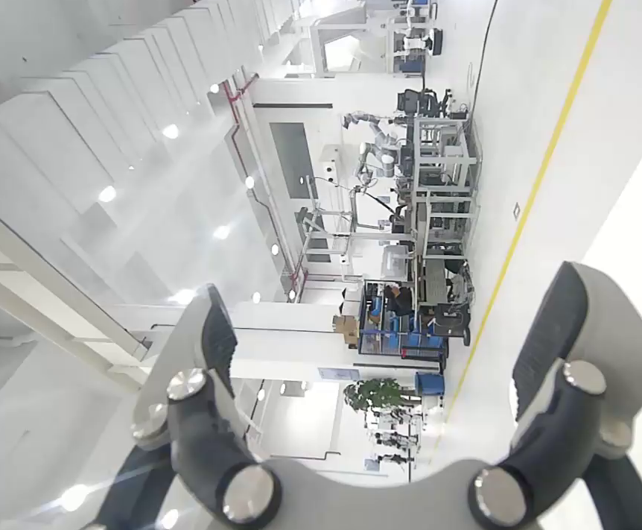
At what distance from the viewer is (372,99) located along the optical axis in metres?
6.40

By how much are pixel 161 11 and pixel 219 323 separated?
6022mm

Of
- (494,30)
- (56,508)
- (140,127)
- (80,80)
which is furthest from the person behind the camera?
(56,508)

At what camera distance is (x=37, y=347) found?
473.4 cm

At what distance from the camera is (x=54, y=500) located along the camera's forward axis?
4.91m

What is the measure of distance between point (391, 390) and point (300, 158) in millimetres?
4992

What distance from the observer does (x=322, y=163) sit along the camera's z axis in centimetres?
665.7

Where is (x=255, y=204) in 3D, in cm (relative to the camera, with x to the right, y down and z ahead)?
(-128.4, -127.0, 729.6)

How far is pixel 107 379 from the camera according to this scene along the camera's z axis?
204.92 inches

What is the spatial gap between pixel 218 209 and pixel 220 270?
112.2cm

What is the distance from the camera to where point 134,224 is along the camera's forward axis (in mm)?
4743

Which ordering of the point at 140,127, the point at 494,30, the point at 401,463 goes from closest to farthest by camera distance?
the point at 494,30 < the point at 140,127 < the point at 401,463

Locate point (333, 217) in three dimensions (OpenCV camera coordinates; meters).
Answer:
(0.245, -0.726, 5.104)

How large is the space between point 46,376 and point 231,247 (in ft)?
10.23

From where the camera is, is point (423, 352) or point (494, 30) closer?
point (494, 30)

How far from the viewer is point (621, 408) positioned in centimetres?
6.6

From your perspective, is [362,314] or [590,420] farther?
[362,314]

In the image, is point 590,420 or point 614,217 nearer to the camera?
point 590,420

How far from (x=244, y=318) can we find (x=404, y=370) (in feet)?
8.82

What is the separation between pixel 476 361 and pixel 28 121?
4.71m

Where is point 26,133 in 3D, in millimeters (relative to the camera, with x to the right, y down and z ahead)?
(-2339, -1083, 3187)

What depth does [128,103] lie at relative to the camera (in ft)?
12.85

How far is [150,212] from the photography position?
488.1cm
